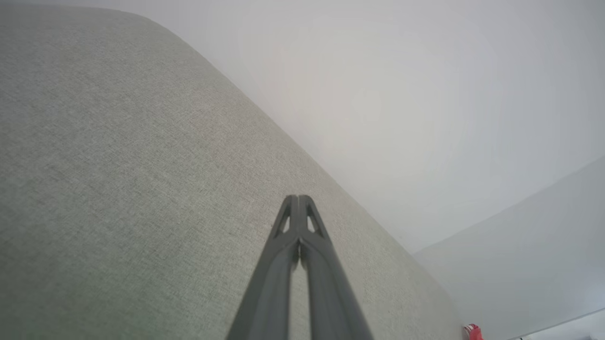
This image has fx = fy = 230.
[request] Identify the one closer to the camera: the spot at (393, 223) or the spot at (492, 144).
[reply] It looks like the spot at (492, 144) is nearer.
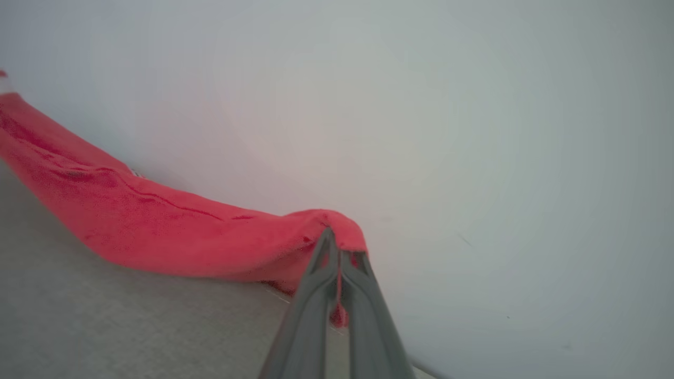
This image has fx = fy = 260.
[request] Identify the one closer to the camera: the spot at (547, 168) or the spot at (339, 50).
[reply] It looks like the spot at (547, 168) is nearer.
